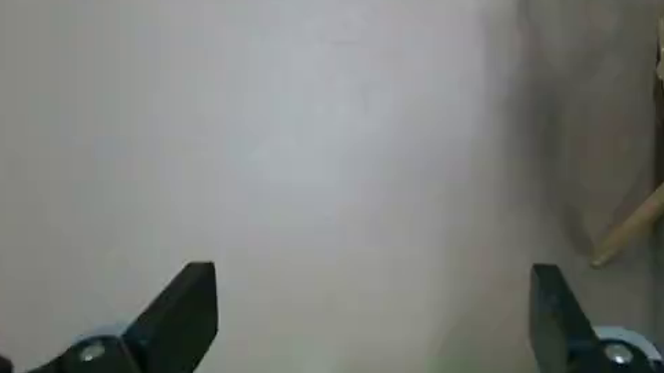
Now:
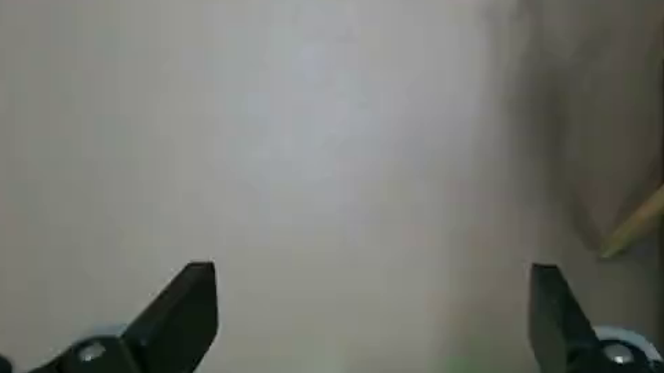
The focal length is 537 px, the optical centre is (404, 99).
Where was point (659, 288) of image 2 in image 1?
[649, 295]
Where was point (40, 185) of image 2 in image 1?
[42, 181]
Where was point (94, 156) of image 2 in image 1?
[97, 154]
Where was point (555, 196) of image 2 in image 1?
[549, 202]
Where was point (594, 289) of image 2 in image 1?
[586, 295]
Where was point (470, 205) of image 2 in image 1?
[465, 210]
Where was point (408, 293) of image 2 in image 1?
[403, 296]
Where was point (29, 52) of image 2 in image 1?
[37, 51]
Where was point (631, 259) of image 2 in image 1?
[622, 266]
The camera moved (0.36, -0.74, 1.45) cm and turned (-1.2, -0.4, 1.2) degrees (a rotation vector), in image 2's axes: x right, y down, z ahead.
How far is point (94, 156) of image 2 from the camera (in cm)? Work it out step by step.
Match in image 1: (97, 154)
Lens distortion: small
Corrected for the turn = (97, 154) rotated by (1.2, 0.4, -1.2) degrees = (104, 149)
Parallax in x = 104 - 94 = 10 px
Pixels from centre = 104 - 404 = -300 px
Depth = (focal length * move right - pixels from centre * move ahead) / parallax = (537 * 0.36 - (-300) * 1.45) / 10 = (193.32 - (-435)) / 10 = 628.32 / 10 = 62.8 cm
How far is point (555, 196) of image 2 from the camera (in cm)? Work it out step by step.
Match in image 1: (549, 202)
Lens distortion: small
Corrected for the turn = (549, 202) rotated by (1.2, 0.4, -1.2) degrees = (554, 187)
Parallax in y = 187 - 196 = -9 px, too small to triangulate
Estimated depth ≈ 62.1 cm
